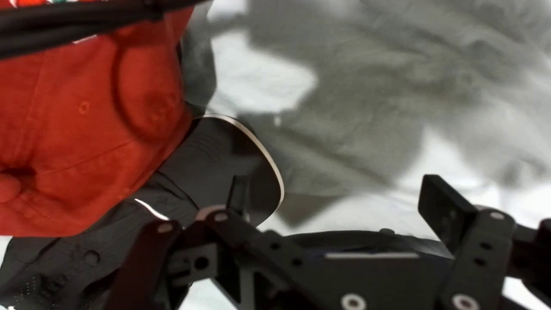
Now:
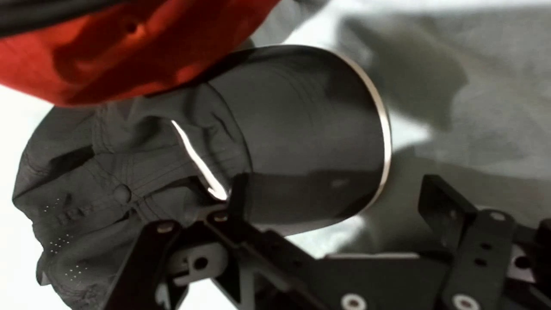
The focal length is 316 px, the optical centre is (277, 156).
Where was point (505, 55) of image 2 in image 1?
[317, 135]
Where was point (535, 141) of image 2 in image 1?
[341, 175]
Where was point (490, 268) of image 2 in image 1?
on the gripper
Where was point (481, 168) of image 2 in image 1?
[320, 194]
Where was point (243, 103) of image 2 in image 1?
[177, 188]
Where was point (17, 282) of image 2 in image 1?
out of view
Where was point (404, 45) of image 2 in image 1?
[266, 134]
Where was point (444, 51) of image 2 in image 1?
[288, 135]
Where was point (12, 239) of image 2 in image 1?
out of view
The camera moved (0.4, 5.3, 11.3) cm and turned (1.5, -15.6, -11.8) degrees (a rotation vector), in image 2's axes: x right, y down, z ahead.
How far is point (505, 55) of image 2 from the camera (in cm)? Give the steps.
Match in image 1: (317, 135)
Lens distortion: small
Without the rotation = (317, 135) rotated by (-1.5, 15.6, 11.8) degrees = (412, 161)
Parallax in y = 161 - 55 = 106 px
Pixels from centre = 161 - 156 = 5 px
Depth = (focal length × move down - pixels from centre × move ahead) / parallax = (316 × 5.3 - 5 × 11.3) / 106 = (1674.8 - 56.5) / 106 = 1618.3 / 106 = 15.3 cm
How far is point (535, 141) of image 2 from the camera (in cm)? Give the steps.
Match in image 1: (341, 175)
Lens distortion: small
Without the rotation = (341, 175) rotated by (-1.5, 15.6, 11.8) degrees = (431, 209)
Parallax in x = 431 - 535 = -104 px
Pixels from centre = 431 - 277 = 154 px
Depth = (focal length × move right - pixels from centre × move ahead) / parallax = (316 × 0.4 - 154 × 11.3) / (-104) = (126.4 - 1740.2) / (-104) = -1613.8 / (-104) = 15.5 cm
